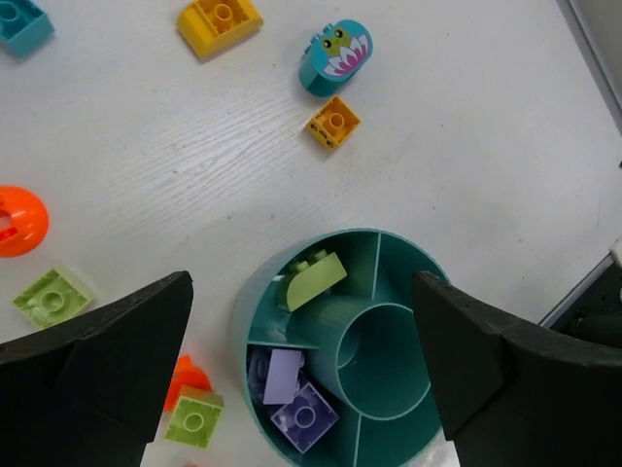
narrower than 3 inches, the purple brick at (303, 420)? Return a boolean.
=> True
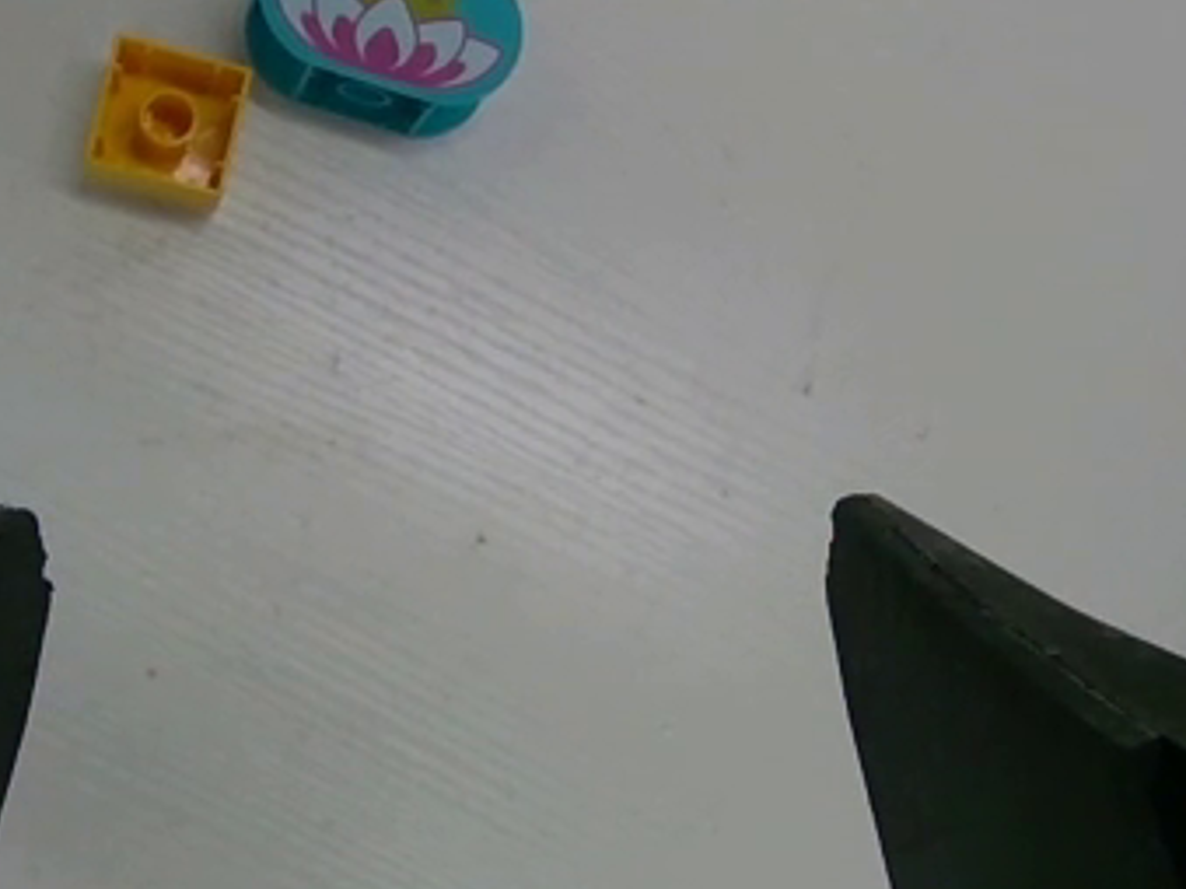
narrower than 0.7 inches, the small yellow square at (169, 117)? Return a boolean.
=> False
